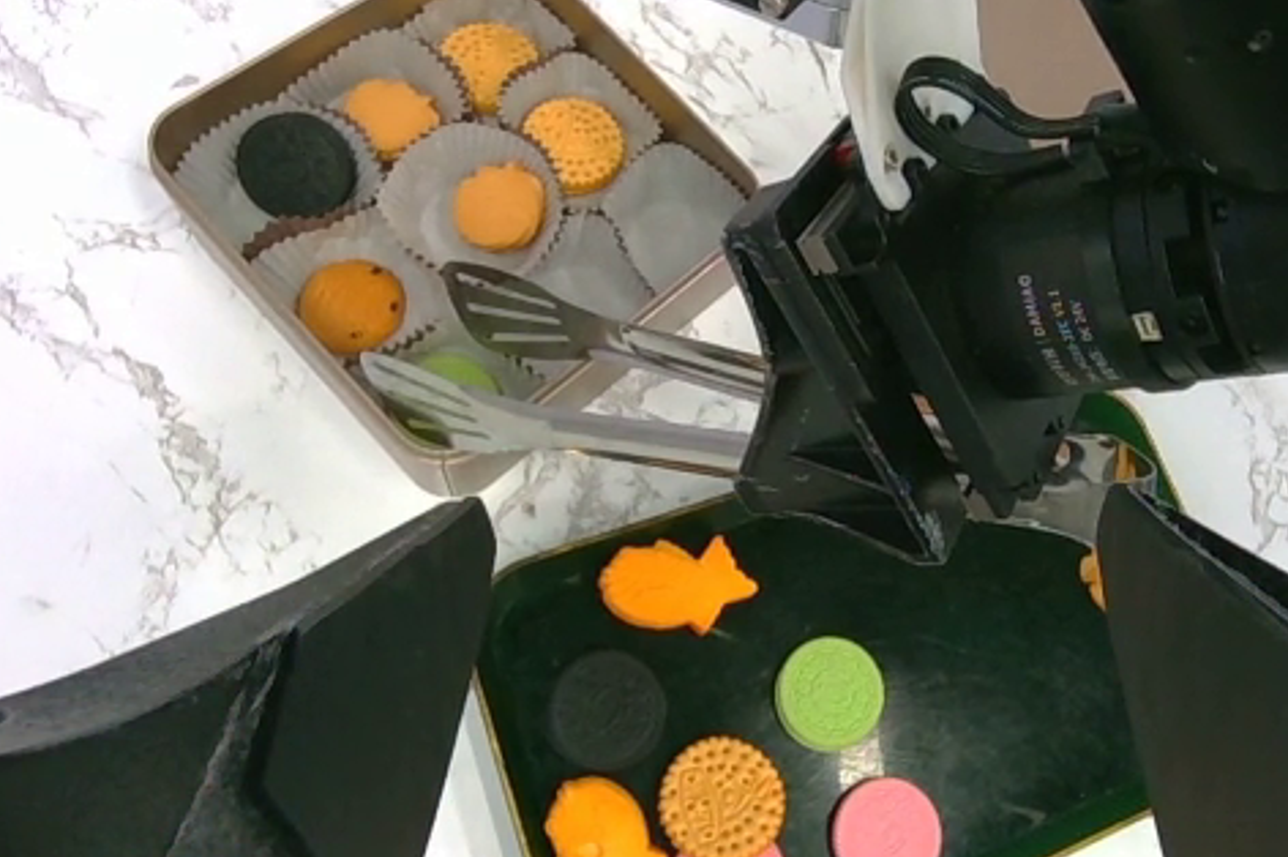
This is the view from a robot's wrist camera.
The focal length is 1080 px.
Q1. Reply with right or left: which side of the dark green tray at (989, 645) is the orange biscuit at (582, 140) on in the image?
A1. Left

Q2. Hey, quick question: would the black disc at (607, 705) be narrow enough for the gripper if the fingers open to 70 mm? Reply YES or NO.
A2. YES

Q3. In the picture, would the black disc be moved right or left to get to the dark green tray at (989, 645)?
A3. Right

Q4. To head to the orange biscuit, should the dark green tray at (989, 645) move down or up in the image?
A4. Up

Q5. To reach the orange biscuit in this image, which way should the black disc go vertically?
A5. Up

Q6. Is the orange biscuit narrower than a width of 70 mm? Reply YES or NO.
A6. YES

